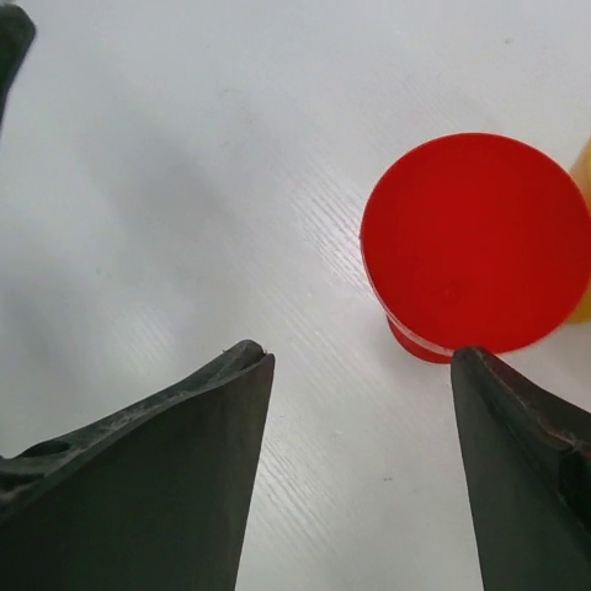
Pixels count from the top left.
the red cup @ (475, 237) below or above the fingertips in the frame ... Above.
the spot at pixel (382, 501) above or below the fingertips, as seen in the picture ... Below.
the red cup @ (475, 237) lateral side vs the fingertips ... Right.
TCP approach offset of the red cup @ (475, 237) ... 58 millimetres.
